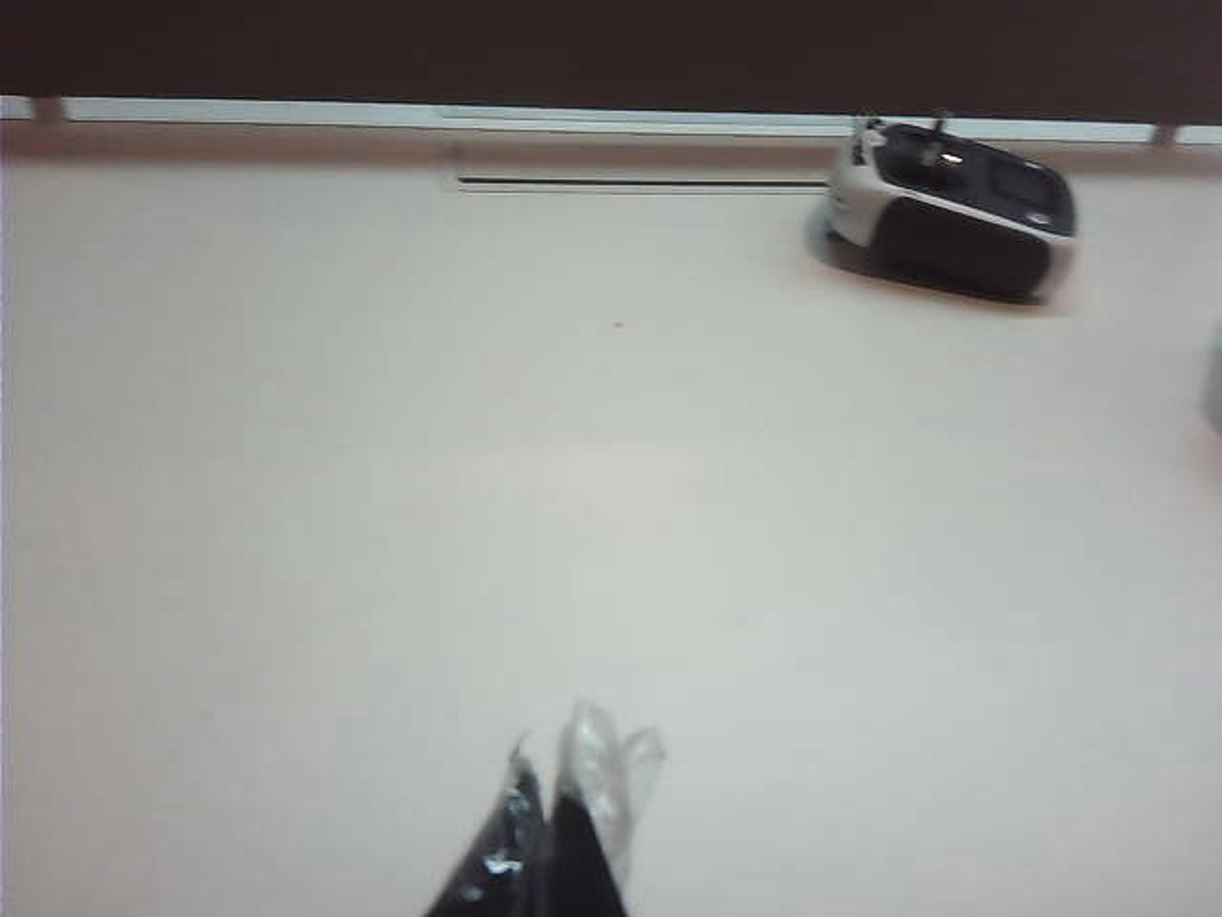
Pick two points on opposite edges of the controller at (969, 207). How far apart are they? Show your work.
True size ~ 14.7 cm
Endpoints: (832, 170), (1075, 236)
Size in the image = sqrt((1075 - 832)**2 + (236 - 170)**2) = 252 px
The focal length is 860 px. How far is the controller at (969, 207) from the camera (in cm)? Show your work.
Depth = focal length * true size / size in the image = 860 * 14.7 / 252 = 50.2 cm
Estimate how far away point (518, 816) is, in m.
0.230
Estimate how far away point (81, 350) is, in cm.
40.8
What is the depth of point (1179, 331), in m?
0.503
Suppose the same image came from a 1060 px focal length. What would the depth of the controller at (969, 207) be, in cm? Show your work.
Depth = focal length * true size / size in the image = 1060 * 14.7 / 252 = 61.8 cm
